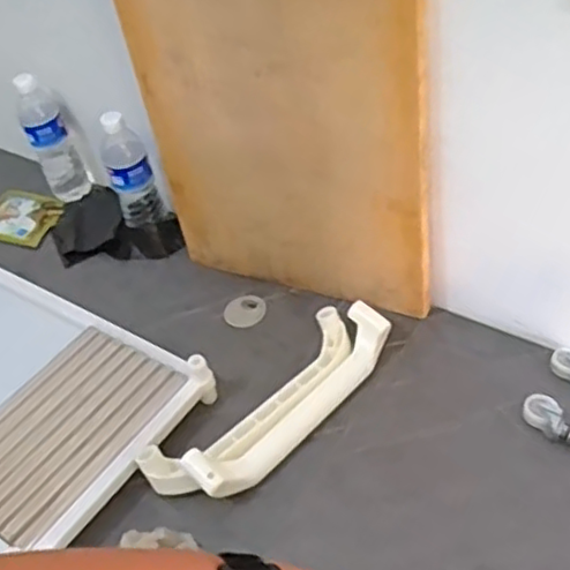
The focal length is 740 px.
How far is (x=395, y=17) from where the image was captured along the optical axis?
0.70 meters

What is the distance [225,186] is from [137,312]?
23.3 centimetres

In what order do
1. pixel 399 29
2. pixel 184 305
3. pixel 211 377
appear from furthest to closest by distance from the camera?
pixel 184 305 → pixel 211 377 → pixel 399 29

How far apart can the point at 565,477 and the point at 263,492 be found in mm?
324

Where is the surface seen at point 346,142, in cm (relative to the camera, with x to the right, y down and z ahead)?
(6.8, -15.7, 81.1)

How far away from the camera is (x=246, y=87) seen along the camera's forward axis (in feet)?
2.72

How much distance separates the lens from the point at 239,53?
0.81 meters

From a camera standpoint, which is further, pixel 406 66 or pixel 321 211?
pixel 321 211

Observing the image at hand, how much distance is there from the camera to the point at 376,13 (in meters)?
0.71

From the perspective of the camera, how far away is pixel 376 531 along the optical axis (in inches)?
31.22

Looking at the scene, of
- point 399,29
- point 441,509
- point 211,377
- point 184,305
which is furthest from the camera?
point 184,305

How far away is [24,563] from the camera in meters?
0.37

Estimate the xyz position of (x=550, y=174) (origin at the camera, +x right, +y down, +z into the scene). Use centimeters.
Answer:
(35.3, -14.6, 95.9)

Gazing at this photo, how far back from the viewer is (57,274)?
3.671ft

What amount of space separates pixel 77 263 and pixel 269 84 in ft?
1.53

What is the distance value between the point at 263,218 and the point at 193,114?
157 millimetres

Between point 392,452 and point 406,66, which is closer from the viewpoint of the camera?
point 406,66

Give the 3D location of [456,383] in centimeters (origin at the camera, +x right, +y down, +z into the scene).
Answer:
(20.6, 11.8, 88.5)

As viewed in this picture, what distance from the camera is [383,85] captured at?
0.75 m

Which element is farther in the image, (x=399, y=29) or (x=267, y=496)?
(x=267, y=496)

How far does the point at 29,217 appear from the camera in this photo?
4.071 feet

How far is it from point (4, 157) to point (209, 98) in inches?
27.43

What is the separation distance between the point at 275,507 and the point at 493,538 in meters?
0.23
